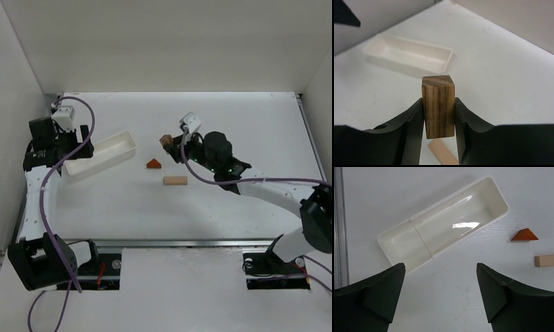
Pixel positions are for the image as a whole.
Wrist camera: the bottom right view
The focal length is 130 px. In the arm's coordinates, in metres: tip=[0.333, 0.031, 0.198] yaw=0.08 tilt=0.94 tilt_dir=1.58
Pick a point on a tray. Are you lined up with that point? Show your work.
Tray: pixel (495, 186)
Spot straight below the gripper: (435, 261)
Error right in the picture: about 0.129 m
Error up in the picture: about 0.163 m
Picture right, in the arm's axes = (cos(yaw), sin(yaw)) = (cos(0.08), sin(0.08)) = (0.997, 0.080)
Picture up, in the arm's axes = (-sin(yaw), cos(yaw)) = (-0.080, 0.997)
Move = error right * picture right + error up * picture up = 0.129 * (0.997, 0.080) + 0.163 * (-0.080, 0.997) = (0.116, 0.173) m
Goal = tip + move = (0.333, 0.031) + (0.116, 0.173) = (0.449, 0.204) m
Length of the move = sqrt(0.116^2 + 0.173^2) = 0.208 m
Lined up (within 0.02 m)? 0.208 >= 0.02, so no
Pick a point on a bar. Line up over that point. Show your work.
Bar: pixel (544, 260)
Spot straight below the gripper: (435, 261)
Error right in the picture: about 0.288 m
Error up in the picture: about -0.001 m
Picture right, in the arm's axes = (cos(yaw), sin(yaw)) = (cos(0.08), sin(0.08)) = (0.997, 0.080)
Picture up, in the arm's axes = (-sin(yaw), cos(yaw)) = (-0.080, 0.997)
Move = error right * picture right + error up * picture up = 0.288 * (0.997, 0.080) + (-0.001) * (-0.080, 0.997) = (0.287, 0.022) m
Goal = tip + move = (0.333, 0.031) + (0.287, 0.022) = (0.620, 0.053) m
Length of the move = sqrt(0.287^2 + 0.022^2) = 0.288 m
Already lined up (within 0.02 m)? 0.288 >= 0.02, so no
